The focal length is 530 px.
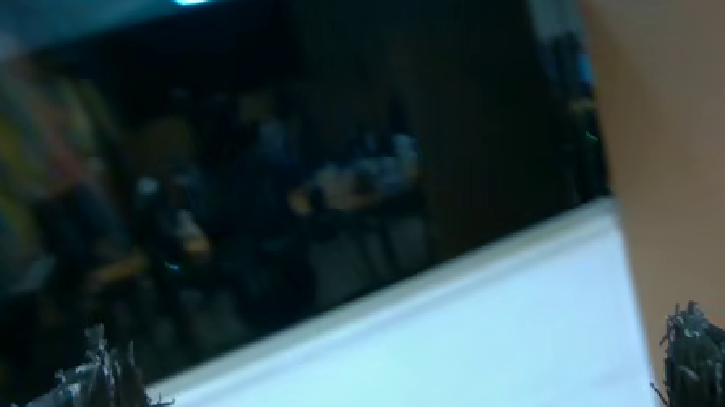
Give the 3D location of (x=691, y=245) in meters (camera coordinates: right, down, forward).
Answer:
(0.426, 0.055, 0.659)

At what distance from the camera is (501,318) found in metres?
0.748

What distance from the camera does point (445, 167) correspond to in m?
1.686

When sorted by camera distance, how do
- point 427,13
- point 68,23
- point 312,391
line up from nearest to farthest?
1. point 312,391
2. point 68,23
3. point 427,13

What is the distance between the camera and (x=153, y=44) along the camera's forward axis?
5.098 ft

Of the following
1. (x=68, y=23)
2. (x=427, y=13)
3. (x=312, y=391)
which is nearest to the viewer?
(x=312, y=391)

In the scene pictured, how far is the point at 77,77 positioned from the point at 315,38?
69.5 cm

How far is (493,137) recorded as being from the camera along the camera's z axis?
1.676 metres

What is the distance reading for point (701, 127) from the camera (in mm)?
585

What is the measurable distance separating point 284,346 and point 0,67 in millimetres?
1315

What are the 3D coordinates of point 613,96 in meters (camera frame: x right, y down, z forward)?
(0.345, -0.147, 0.699)

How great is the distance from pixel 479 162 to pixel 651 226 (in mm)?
984

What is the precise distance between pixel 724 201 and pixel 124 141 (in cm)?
148.6

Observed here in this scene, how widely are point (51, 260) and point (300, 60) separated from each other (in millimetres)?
928

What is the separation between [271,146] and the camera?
1.628 meters

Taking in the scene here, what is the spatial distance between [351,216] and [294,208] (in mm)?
182

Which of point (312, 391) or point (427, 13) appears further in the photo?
point (427, 13)

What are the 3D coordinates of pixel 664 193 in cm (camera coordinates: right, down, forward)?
(39.8, -1.3, 67.3)

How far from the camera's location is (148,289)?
1558mm

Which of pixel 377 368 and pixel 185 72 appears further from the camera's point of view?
pixel 185 72

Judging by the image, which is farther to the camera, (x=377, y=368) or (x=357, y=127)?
(x=357, y=127)

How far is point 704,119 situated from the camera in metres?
0.577

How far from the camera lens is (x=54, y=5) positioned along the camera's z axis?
4.832ft
